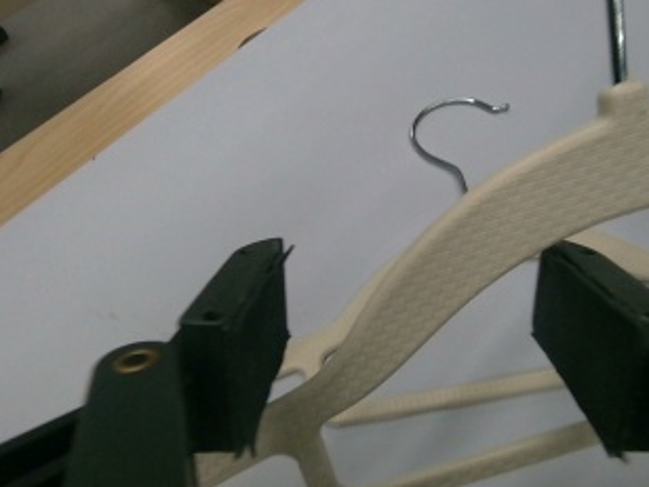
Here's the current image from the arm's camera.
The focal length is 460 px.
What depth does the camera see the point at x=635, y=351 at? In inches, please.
~2.5 inches
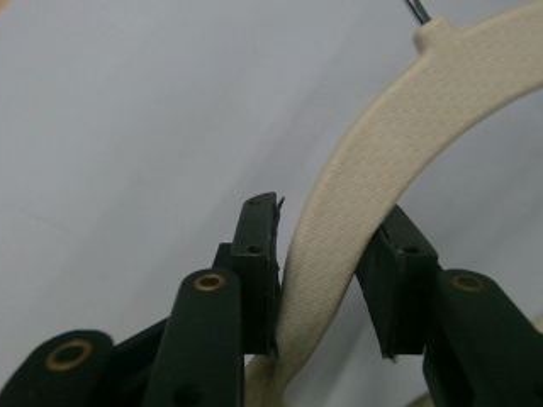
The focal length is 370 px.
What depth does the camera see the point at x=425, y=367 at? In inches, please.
~3.0 inches
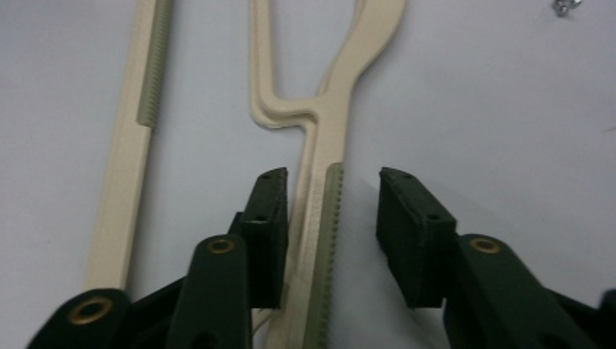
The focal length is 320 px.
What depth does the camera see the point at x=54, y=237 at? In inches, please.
~4.6 inches
